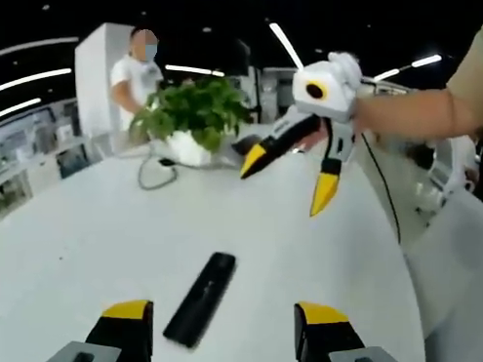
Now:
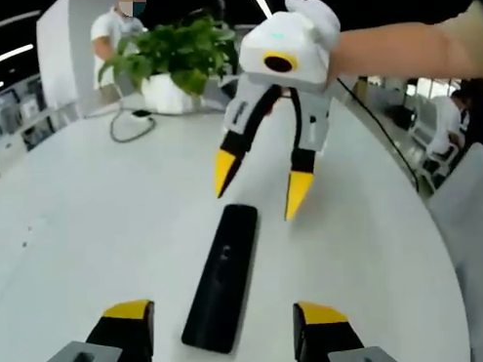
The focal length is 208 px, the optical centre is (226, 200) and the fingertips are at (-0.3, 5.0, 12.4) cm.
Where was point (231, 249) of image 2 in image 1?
[213, 282]
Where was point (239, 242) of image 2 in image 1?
[219, 278]
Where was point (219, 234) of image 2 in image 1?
[206, 271]
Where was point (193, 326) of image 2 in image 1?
[174, 325]
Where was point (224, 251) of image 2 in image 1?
[208, 283]
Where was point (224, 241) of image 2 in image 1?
[210, 279]
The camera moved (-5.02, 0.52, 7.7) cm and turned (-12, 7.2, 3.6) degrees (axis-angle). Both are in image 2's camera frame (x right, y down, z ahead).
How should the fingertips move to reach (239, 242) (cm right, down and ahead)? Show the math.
In image 1: (219, 278)
Lens distortion: small
With the camera's turn undone = (219, 278) rotated by (12, -7.2, -3.6) degrees = (197, 233)
Shift in x = 197 - 239 = -42 px
Pixels from centre = 197 - 226 = -29 px
Depth = (focal length · move right - pixels from centre · move ahead) / shift = (208 · (-5.02) - (-29) · 7.7) / (-42) = (-1044.16 - (-223.3)) / (-42) = -820.86 / (-42) = 19.5 cm
Right of the camera = (x - centre x) · depth / focal length = (239 - 226) · 19.5 / 208 = 1.2 cm
Down from the camera = (y - centre y) · depth / focal length = (242 - 200) · 19.5 / 208 = 3.9 cm
From the fingertips = (right, down, depth) - fingertips = (1.2, 3.9, 19.5) - (-0.3, 5.0, 12.4) = (1.5, -1.1, 7.1) cm
Between the fingers? no
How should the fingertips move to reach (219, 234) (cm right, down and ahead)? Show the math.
In image 1: (206, 271)
Lens distortion: small
With the camera's turn undone = (206, 271) rotated by (12, -7.2, -3.6) degrees = (184, 228)
Shift in x = 184 - 219 = -35 px
Pixels from centre = 184 - 226 = -42 px
Depth = (focal length · move right - pixels from centre · move ahead) / shift = (208 · (-5.02) - (-42) · 7.7) / (-35) = (-1044.16 - (-323.4)) / (-35) = -720.76 / (-35) = 20.6 cm
Right of the camera = (x - centre x) · depth / focal length = (219 - 226) · 20.6 / 208 = -0.7 cm
Down from the camera = (y - centre y) · depth / focal length = (234 - 200) · 20.6 / 208 = 3.4 cm
From the fingertips = (right, down, depth) - fingertips = (-0.7, 3.4, 20.6) - (-0.3, 5.0, 12.4) = (-0.4, -1.6, 8.2) cm
Between the fingers? no
